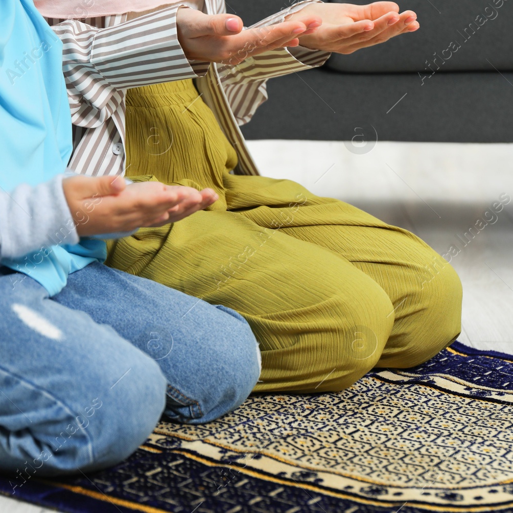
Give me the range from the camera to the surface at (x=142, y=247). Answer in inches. I'd estimate 64.1 inches.
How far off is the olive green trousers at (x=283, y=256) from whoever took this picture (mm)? Looks like 1610 millimeters.
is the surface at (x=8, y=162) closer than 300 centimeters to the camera yep
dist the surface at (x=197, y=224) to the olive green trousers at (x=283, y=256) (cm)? It's about 15.3 centimeters.
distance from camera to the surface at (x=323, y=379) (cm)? 156.4 centimeters.
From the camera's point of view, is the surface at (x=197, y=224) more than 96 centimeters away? yep
